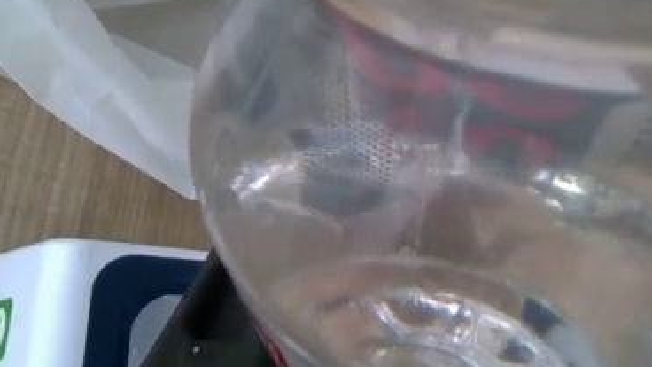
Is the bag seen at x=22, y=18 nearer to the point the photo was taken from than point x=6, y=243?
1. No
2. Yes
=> 2
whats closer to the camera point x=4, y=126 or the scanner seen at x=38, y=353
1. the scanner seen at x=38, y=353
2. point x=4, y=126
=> 1
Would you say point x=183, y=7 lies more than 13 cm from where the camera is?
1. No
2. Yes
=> 2
